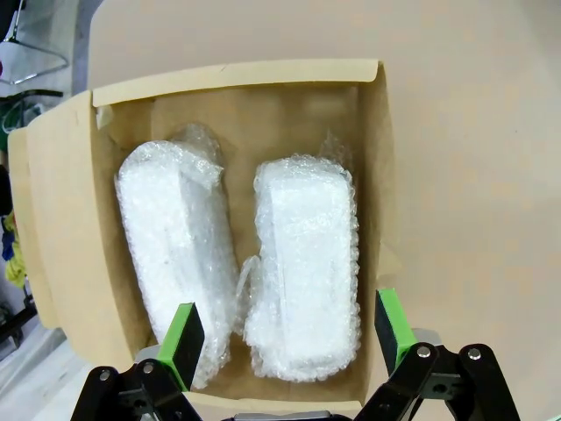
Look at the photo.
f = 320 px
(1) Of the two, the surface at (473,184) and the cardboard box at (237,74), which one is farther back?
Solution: the surface at (473,184)
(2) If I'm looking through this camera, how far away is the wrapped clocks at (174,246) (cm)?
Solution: 20 centimetres
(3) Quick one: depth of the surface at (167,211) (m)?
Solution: 0.19 metres
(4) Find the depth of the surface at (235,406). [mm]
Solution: 214 millimetres
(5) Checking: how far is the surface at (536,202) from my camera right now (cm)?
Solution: 24 centimetres
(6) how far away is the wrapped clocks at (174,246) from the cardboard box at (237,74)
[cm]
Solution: 11 centimetres
